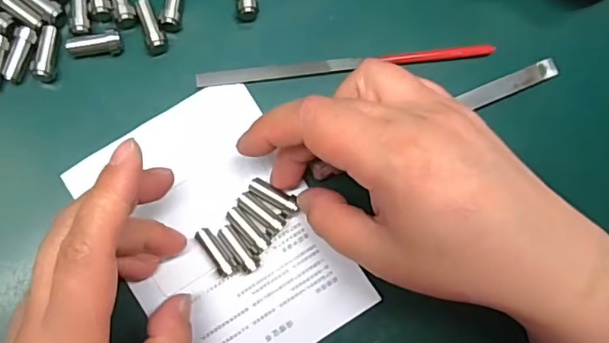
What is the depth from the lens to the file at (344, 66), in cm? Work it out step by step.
Edge pixels: (195, 81), (495, 51)
True size parallel to the image plane ≈ 15.8 cm
Size in pixels = sqrt((495 - 195)^2 + (81 - 51)^2) = 301 px
Focal length ≈ 500 px
Distance = focal length * true size / size in pixels = 500 * 15.8 / 301 = 26.2 cm
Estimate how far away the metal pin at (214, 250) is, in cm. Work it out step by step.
Edge pixels: (199, 229), (231, 276)
True size parallel to the image plane ≈ 2.8 cm
Size in pixels = sqrt((231 - 199)^2 + (276 - 229)^2) = 57 px
Distance = focal length * true size / size in pixels = 500 * 2.8 / 57 = 24.6 cm
